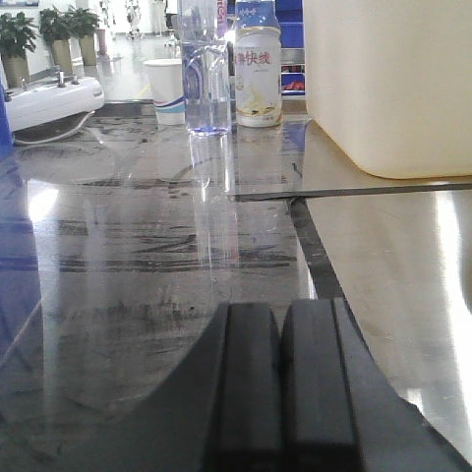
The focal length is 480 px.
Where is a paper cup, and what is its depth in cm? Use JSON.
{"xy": [163, 90], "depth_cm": 68.3}
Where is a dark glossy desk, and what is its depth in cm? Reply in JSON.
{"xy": [133, 296], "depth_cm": 29.5}
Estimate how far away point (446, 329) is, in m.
0.257
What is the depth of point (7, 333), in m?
0.261
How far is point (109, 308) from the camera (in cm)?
28.3
